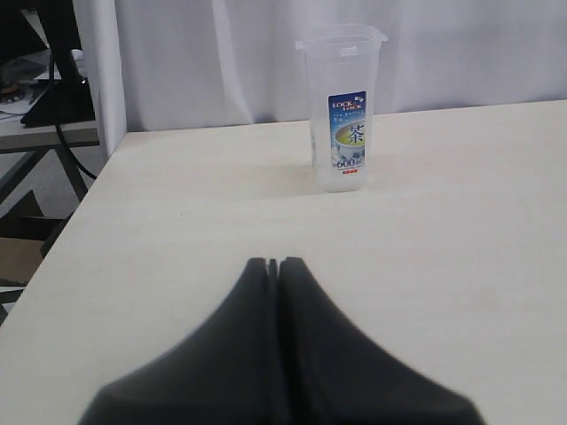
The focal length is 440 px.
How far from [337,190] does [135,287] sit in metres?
0.238

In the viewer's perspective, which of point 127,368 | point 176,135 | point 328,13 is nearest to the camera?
point 127,368

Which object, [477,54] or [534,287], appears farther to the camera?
[477,54]

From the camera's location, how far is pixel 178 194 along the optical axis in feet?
1.717

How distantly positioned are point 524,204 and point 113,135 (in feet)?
1.786

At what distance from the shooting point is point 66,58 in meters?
0.729

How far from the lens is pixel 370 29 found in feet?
1.472

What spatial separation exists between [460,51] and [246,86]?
1.029 ft

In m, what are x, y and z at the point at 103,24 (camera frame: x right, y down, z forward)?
(-0.232, -0.242, 0.557)

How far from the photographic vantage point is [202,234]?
0.455 m

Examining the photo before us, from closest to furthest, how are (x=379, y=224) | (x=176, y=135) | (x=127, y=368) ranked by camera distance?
(x=127, y=368) < (x=379, y=224) < (x=176, y=135)

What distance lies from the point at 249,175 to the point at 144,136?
22.2 centimetres

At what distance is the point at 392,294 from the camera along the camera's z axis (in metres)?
0.369

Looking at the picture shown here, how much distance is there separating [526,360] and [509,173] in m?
0.263

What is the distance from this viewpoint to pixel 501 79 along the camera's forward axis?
653 mm

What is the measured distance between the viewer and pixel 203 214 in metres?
0.485

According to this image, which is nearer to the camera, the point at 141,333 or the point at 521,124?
the point at 141,333

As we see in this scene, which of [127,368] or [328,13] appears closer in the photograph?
[127,368]

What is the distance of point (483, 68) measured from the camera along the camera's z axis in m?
0.642

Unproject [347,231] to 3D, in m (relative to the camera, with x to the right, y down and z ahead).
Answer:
(0.065, 0.019, 0.442)

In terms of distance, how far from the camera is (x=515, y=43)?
2.047 ft

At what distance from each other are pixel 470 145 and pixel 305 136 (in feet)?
0.722

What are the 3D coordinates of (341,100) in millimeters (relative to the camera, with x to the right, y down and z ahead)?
(58, -112, 433)
